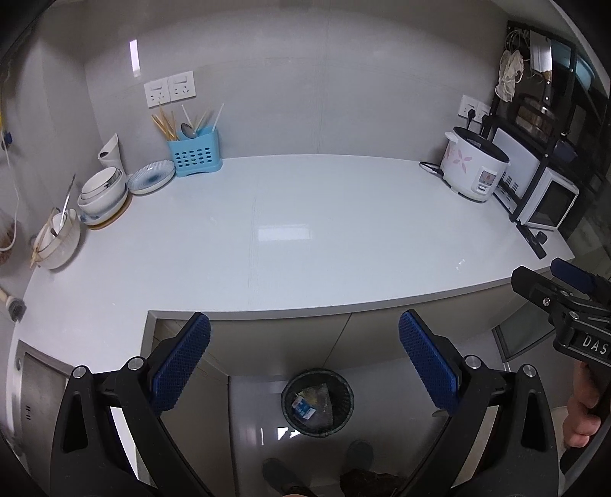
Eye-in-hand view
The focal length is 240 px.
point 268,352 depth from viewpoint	66.0 cm
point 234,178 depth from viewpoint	65.4 cm
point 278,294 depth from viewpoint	41.8 cm
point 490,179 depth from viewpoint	55.5 cm
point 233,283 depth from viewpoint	42.9 cm
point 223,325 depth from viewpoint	46.9 cm
